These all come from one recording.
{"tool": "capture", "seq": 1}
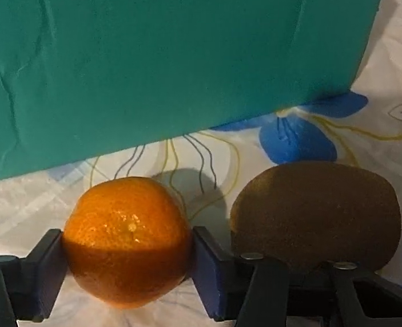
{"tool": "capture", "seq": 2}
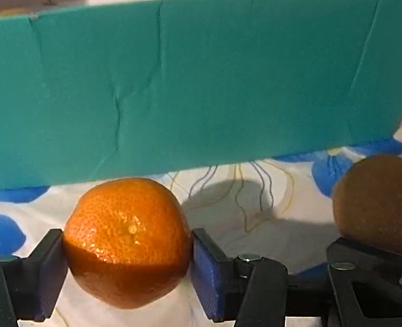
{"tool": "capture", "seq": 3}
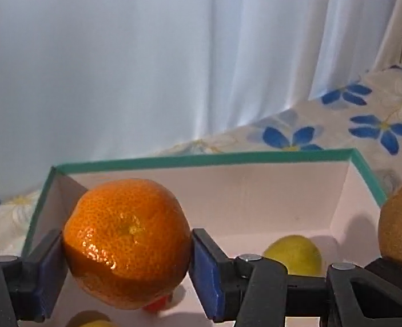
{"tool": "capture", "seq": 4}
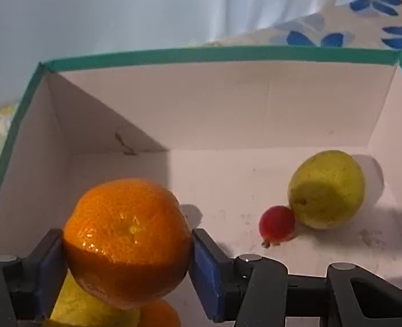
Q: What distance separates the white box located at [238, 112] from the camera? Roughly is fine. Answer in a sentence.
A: Measured from the camera, the white box located at [238, 112] is 345 mm away.
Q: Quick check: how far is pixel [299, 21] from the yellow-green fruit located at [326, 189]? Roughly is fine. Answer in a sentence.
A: The distance from pixel [299, 21] to the yellow-green fruit located at [326, 189] is 302 mm.
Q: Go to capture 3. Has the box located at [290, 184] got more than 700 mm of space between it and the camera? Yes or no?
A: no
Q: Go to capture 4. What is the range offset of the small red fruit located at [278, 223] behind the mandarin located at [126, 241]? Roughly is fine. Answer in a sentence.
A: From the camera, the small red fruit located at [278, 223] is more distant than the mandarin located at [126, 241] by 188 mm.
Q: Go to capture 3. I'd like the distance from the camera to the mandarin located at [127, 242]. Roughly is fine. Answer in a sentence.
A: Judging by eye, the mandarin located at [127, 242] is 122 mm from the camera.
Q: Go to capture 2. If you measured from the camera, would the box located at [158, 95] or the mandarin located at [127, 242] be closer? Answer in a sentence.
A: Between the mandarin located at [127, 242] and the box located at [158, 95], the nearer to the camera turns out to be the mandarin.
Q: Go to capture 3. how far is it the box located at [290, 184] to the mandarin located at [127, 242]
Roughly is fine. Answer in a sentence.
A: The vector from the box located at [290, 184] to the mandarin located at [127, 242] has a length of 305 mm.
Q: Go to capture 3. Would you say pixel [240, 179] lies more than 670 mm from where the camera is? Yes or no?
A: no
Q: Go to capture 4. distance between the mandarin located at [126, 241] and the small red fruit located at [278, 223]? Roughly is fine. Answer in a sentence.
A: The vector from the mandarin located at [126, 241] to the small red fruit located at [278, 223] has a length of 205 mm.
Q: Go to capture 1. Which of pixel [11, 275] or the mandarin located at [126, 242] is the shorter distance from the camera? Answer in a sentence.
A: Checking pixel [11, 275] against the mandarin located at [126, 242], the one with less depth is pixel [11, 275].
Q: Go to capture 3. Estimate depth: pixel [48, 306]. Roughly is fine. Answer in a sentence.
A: The range from the camera to pixel [48, 306] is 101 mm.
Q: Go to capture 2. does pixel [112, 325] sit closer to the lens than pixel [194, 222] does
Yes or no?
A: yes
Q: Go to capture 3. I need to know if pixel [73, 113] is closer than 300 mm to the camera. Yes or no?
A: no
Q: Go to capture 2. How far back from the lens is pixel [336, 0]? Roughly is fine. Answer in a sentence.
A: The camera is separated from pixel [336, 0] by 169 mm.
